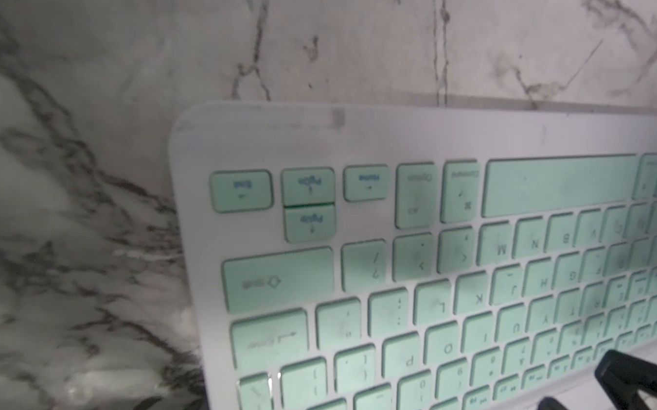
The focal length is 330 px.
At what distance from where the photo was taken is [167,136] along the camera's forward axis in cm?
7.9

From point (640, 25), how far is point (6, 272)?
199mm

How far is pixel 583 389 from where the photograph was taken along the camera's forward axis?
0.148 meters

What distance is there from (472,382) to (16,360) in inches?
5.29

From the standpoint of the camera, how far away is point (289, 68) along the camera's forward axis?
0.272 feet

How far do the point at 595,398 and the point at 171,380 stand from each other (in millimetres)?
205

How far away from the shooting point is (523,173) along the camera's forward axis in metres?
0.104

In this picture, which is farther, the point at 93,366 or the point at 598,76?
the point at 598,76

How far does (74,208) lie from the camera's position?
77 millimetres

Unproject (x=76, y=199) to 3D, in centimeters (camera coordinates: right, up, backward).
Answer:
(-5.3, 0.1, -7.7)

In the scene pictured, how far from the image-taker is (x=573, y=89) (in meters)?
0.108

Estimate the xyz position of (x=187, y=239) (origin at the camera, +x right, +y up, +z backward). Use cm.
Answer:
(-3.2, -0.8, -8.1)

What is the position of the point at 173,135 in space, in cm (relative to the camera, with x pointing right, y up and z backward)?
(-3.3, 1.4, -7.8)

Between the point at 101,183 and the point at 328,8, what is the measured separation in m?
0.063

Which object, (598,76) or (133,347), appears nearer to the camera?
(133,347)

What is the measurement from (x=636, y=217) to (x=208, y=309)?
0.559ft

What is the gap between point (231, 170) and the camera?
81mm

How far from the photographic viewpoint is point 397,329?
0.332 feet

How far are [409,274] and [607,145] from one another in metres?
0.091

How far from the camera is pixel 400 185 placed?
9.3 centimetres
